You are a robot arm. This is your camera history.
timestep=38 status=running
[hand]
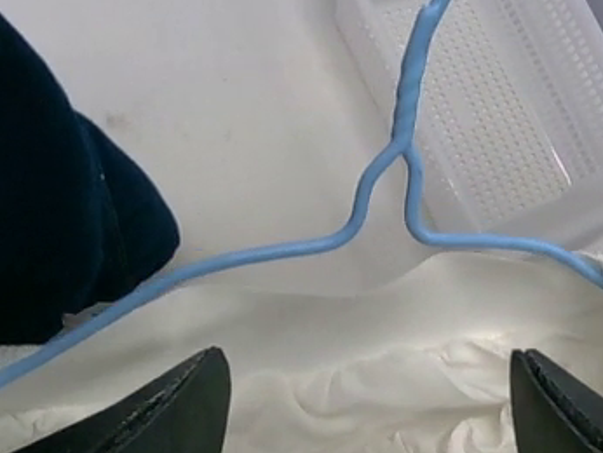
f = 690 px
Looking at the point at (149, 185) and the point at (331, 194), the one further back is the point at (331, 194).
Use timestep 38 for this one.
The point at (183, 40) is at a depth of 66 cm.
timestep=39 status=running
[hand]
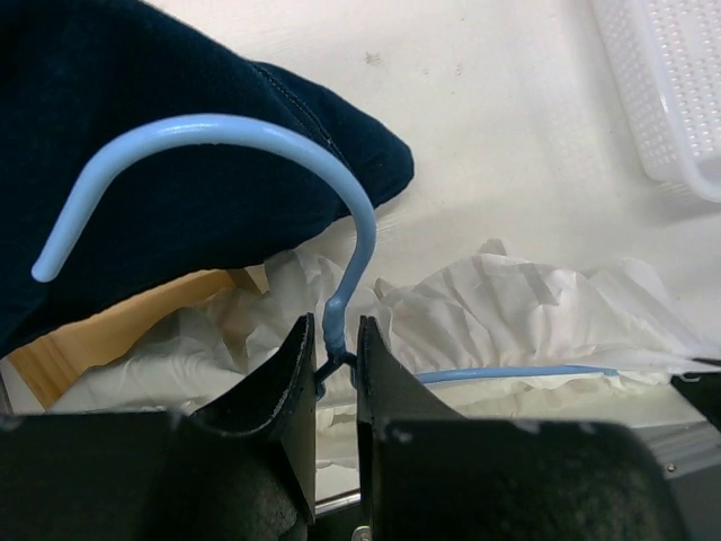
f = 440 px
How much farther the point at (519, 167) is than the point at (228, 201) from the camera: 29 cm.
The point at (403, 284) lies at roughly 48 cm from the camera.
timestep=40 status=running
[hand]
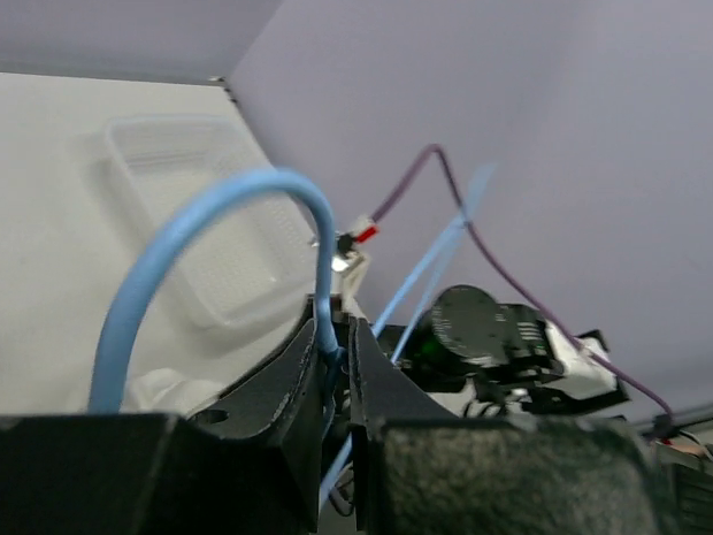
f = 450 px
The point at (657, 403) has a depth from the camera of 75 cm.
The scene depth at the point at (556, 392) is 55 cm.
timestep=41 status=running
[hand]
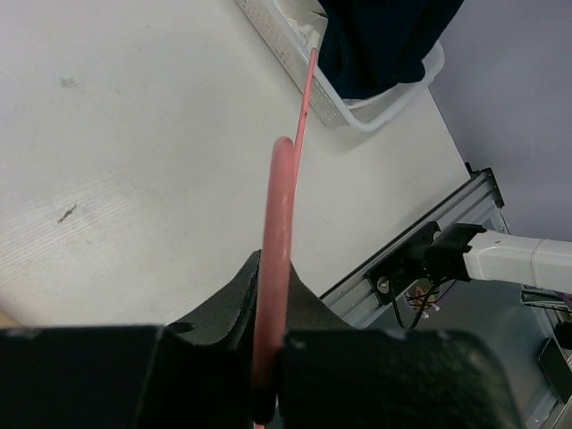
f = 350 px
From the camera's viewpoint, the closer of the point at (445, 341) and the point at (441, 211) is the point at (445, 341).
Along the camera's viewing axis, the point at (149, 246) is 48 cm out.
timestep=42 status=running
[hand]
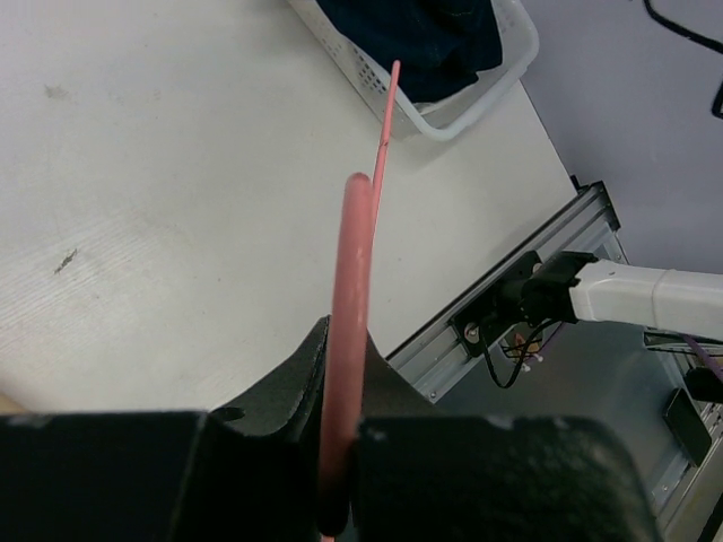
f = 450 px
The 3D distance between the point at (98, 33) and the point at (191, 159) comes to 16 cm.
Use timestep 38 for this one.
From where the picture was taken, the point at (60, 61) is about 62 cm away.
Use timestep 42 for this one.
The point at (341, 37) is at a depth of 52 cm.
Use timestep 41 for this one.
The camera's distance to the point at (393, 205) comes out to 67 cm.
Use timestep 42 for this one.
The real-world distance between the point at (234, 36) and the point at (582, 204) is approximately 62 cm.
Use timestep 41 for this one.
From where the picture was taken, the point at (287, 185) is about 8 cm away.
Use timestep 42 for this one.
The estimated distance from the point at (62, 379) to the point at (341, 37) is 47 cm.
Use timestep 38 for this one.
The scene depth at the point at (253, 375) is 23 cm.
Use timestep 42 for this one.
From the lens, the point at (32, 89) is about 44 cm away.
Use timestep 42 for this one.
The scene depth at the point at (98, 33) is 47 cm.
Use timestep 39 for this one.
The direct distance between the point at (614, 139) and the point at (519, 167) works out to 11 cm.
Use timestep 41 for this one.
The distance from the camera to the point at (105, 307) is 45 cm.
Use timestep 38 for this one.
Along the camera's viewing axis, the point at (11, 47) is 18 cm out.
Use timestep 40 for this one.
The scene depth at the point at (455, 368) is 32 cm.
